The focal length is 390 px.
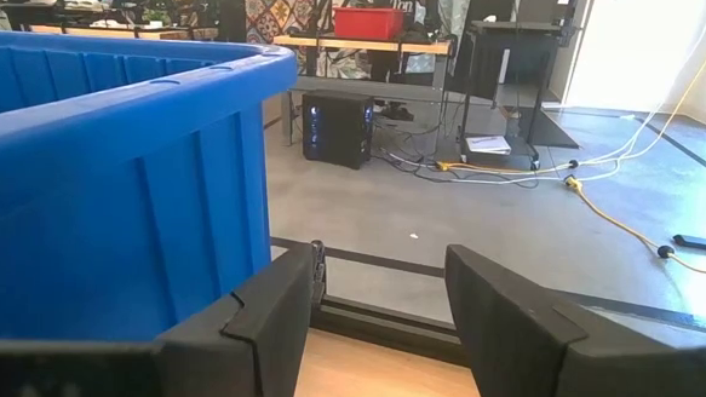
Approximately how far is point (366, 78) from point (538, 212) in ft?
5.225

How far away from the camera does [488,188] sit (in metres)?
2.612

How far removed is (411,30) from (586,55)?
97.71 inches

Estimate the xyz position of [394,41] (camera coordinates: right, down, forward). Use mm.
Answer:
(274, -1046, 2622)

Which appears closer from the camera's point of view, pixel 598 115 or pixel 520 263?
pixel 520 263

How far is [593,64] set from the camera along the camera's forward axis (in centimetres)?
423.3

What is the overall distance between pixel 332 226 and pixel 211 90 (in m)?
1.970

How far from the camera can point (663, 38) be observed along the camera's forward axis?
3.953m

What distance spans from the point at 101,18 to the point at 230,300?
147.71 inches

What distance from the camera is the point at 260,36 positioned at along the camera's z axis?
5.301m

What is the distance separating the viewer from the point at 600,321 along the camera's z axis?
0.214ft

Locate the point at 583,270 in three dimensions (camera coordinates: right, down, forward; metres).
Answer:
(1.065, 0.333, 1.831)

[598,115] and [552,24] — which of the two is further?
[598,115]

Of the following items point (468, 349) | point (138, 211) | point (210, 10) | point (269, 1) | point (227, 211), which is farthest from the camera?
point (269, 1)

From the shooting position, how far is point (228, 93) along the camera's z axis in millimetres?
151

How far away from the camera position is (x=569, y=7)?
2368mm

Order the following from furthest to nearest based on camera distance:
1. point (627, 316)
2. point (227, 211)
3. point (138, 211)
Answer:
point (627, 316) → point (227, 211) → point (138, 211)

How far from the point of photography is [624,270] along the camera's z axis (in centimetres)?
184.2

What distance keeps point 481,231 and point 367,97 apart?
1.216 meters

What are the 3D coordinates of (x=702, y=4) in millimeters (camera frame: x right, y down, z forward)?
(3283, -1822, 3749)

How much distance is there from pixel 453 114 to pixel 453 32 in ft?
1.942

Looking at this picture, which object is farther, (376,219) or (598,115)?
(598,115)

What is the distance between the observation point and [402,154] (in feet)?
9.753
